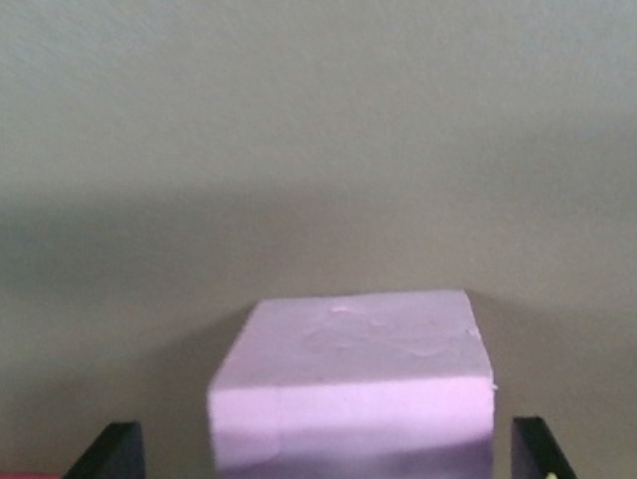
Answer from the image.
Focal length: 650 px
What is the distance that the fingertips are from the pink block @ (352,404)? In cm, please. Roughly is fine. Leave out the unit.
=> 3
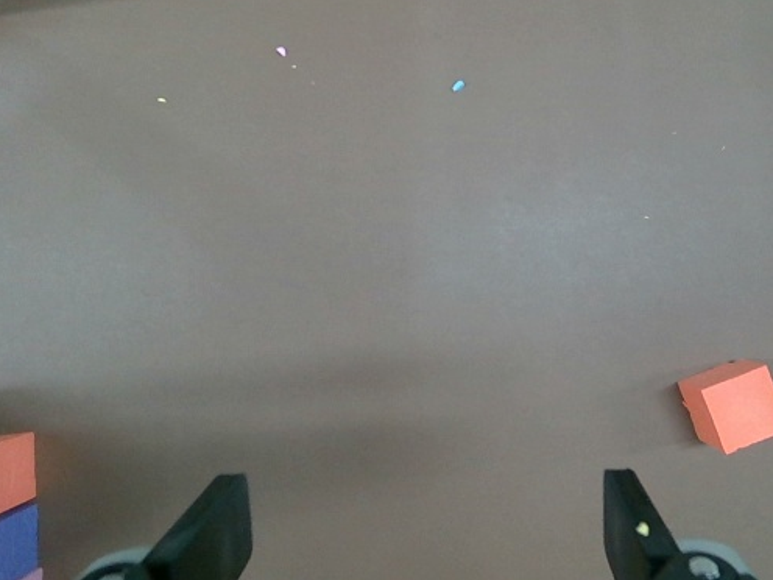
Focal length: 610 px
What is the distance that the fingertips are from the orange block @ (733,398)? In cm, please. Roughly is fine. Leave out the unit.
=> 43
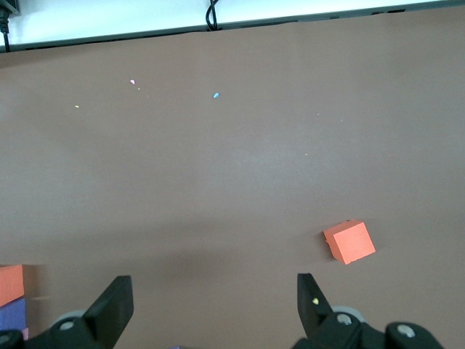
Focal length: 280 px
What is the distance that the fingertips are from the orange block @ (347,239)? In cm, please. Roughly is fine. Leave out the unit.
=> 41
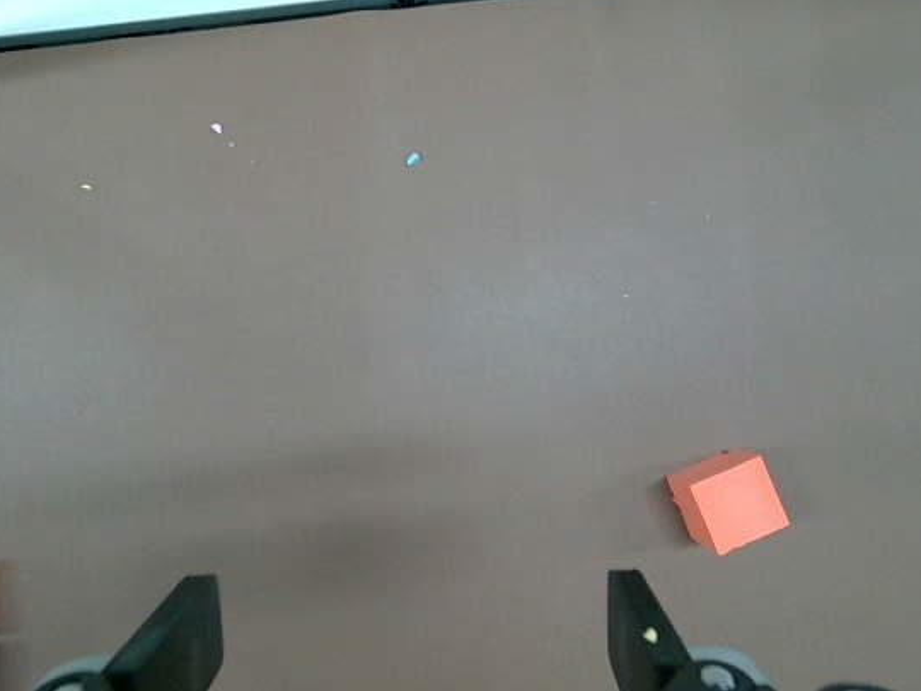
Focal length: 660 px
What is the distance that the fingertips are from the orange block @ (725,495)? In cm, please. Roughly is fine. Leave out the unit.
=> 41
